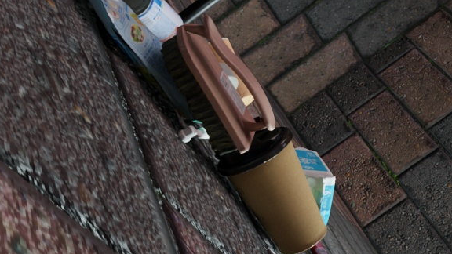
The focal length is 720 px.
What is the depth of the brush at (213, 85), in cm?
75.6
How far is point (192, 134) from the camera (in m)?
0.808
